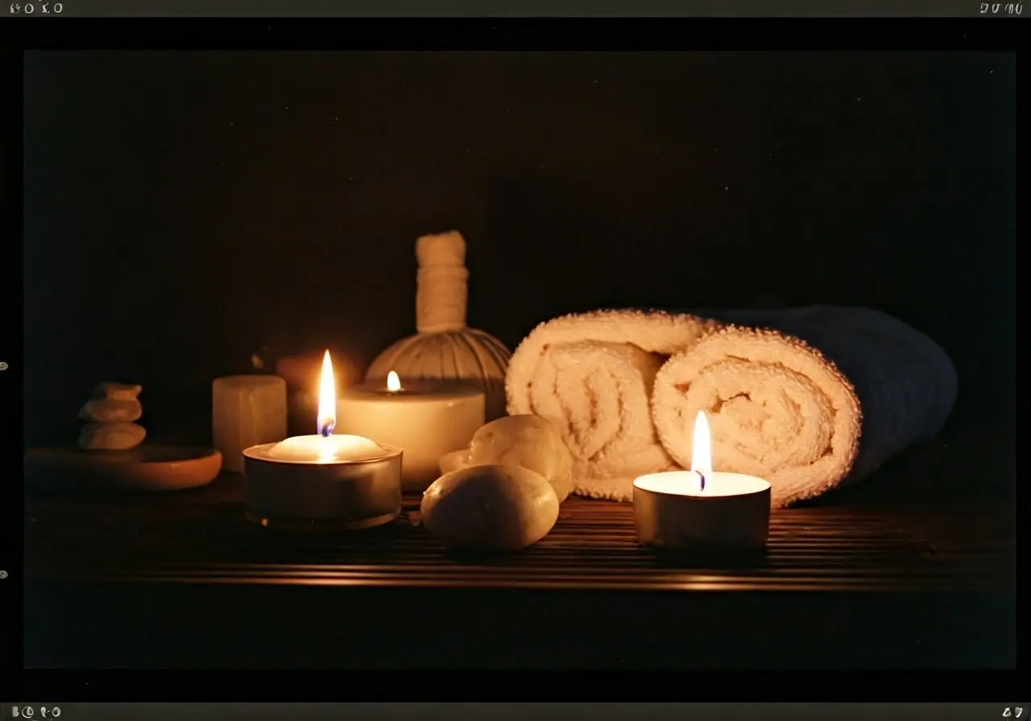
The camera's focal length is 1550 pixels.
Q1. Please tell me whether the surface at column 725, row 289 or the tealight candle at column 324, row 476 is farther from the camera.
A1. the surface at column 725, row 289

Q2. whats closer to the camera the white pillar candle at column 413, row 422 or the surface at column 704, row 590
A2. the surface at column 704, row 590

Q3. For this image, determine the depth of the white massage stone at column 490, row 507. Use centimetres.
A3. 44.5 cm

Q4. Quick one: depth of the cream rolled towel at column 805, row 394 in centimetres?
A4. 48.1 cm

